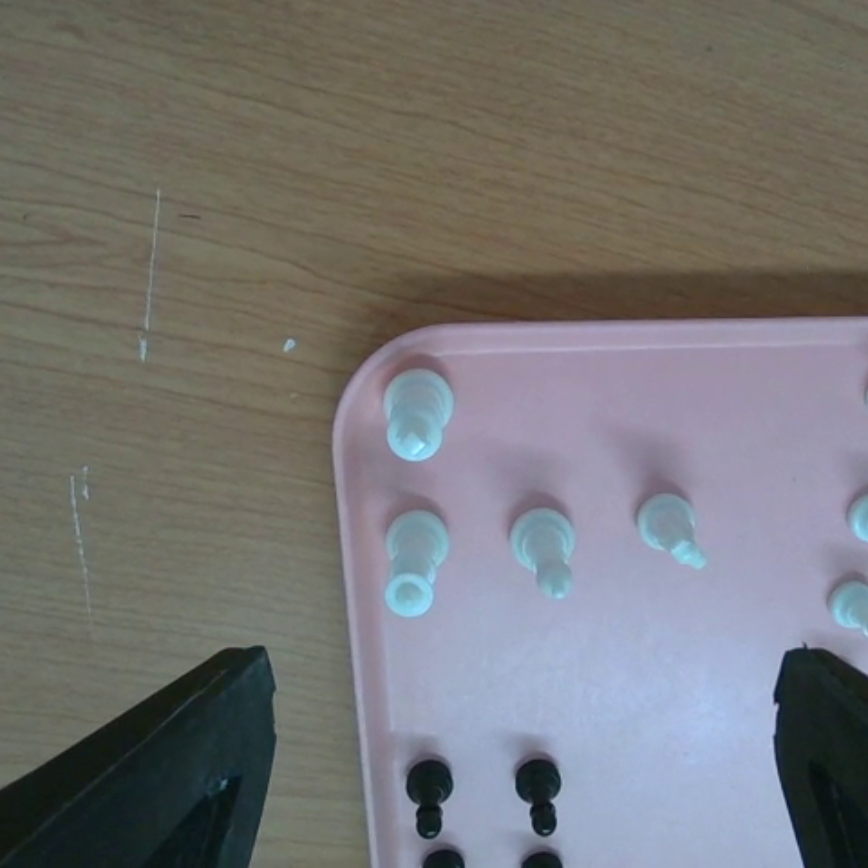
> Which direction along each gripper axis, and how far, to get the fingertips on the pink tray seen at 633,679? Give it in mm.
36 millimetres to the right / 102 millimetres down / 110 millimetres forward
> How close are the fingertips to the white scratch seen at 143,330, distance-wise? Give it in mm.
160 millimetres
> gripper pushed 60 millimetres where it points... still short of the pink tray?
yes
